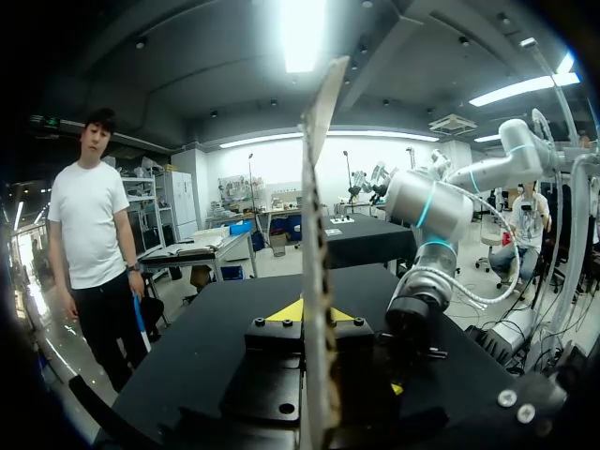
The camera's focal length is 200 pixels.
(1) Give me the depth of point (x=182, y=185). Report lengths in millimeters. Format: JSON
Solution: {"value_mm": 3328}
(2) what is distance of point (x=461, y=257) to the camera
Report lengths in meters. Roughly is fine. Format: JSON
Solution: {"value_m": 2.25}
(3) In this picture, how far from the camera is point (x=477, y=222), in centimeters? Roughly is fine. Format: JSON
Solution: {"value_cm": 393}
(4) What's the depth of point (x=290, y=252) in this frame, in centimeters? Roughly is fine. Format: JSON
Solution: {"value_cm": 370}
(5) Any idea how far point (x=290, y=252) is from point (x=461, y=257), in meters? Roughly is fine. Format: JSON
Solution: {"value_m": 2.97}
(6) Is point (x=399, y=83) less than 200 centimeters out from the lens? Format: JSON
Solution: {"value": false}
